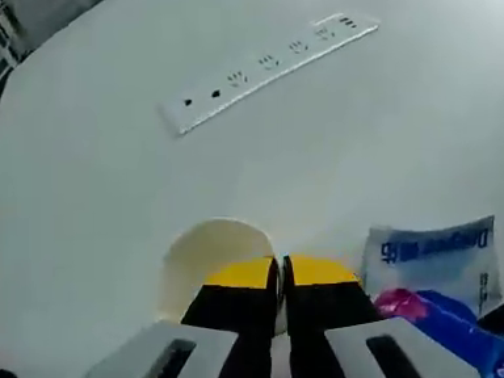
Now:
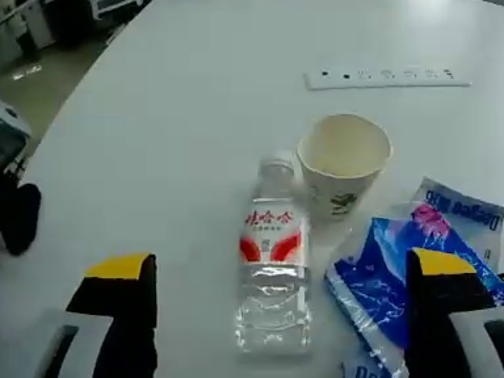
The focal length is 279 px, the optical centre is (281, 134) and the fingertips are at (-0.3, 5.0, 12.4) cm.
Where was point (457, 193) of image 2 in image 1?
[424, 233]
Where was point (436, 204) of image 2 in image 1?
[399, 256]
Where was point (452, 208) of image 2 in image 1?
[422, 250]
